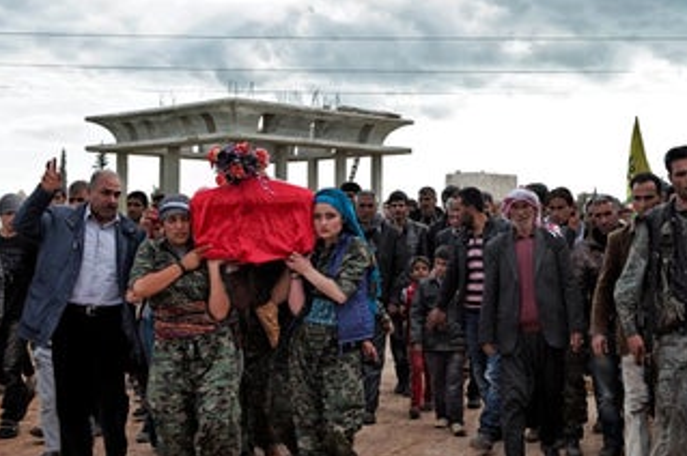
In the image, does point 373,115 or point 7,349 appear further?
point 373,115

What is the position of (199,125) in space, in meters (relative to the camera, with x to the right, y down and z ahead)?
(-4.53, -3.33, 30.54)

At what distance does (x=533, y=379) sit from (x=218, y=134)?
23.3 metres

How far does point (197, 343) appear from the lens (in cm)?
597

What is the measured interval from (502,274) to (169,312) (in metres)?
2.41

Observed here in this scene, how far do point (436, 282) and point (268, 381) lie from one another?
250 centimetres

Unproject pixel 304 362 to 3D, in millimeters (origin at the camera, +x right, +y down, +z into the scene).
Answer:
(-218, 834, 5831)

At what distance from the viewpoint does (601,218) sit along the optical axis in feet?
24.9

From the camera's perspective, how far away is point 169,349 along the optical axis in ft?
19.6

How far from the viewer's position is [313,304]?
584 cm

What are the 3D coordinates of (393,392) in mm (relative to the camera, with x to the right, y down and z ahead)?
(610, 1924, 10796)

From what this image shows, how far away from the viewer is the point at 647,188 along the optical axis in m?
6.44

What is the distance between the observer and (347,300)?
5716mm

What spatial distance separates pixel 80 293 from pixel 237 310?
1309mm

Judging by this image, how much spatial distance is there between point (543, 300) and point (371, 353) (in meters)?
1.61

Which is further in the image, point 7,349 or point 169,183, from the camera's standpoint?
point 169,183

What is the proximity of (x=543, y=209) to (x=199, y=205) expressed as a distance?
3632mm

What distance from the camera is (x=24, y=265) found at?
24.3ft

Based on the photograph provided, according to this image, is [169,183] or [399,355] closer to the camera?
[399,355]

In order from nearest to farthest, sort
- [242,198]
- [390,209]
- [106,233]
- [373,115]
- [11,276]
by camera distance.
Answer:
[242,198] < [106,233] < [11,276] < [390,209] < [373,115]

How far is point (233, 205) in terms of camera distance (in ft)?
18.8

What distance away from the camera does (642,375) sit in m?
6.05

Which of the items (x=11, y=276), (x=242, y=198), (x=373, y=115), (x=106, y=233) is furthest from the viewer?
(x=373, y=115)
